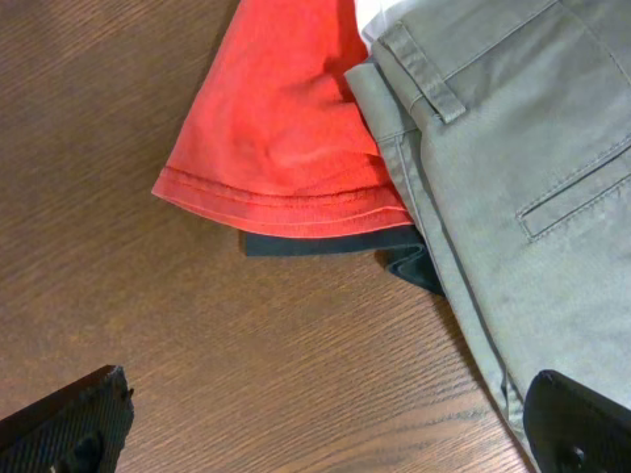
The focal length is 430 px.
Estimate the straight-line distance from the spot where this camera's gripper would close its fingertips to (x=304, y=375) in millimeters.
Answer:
136

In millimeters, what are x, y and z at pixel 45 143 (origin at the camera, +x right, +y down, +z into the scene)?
(-148, -51, 235)

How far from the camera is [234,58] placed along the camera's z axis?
218mm

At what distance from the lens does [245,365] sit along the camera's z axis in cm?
22.7

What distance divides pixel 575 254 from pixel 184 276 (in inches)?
7.55

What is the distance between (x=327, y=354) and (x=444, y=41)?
0.162 metres

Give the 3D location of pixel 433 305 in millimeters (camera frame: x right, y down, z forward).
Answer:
(62, 36, 222)

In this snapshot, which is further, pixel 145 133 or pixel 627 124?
pixel 145 133

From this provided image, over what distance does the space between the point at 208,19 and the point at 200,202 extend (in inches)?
3.97

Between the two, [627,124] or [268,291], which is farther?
[268,291]

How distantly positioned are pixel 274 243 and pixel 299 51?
99 millimetres

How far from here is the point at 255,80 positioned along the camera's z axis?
0.217m

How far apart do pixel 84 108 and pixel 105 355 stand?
13.5 centimetres

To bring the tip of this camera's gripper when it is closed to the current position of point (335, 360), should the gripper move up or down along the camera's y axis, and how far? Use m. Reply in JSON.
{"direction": "down", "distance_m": 0.031}

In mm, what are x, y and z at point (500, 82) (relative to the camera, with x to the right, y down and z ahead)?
(81, -68, 184)

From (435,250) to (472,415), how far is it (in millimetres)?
93

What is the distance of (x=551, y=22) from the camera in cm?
18.3

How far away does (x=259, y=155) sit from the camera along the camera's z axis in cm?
21.8

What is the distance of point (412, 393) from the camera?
22.2 cm

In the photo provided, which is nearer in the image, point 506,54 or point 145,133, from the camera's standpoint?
point 506,54

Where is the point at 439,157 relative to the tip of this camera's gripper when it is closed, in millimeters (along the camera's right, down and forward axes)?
(52, -70, 92)

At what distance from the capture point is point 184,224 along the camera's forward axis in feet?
0.755

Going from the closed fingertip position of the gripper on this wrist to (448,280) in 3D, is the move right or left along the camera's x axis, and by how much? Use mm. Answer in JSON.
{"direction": "right", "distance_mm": 62}

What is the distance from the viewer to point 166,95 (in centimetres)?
23.2

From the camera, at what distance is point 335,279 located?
225 millimetres
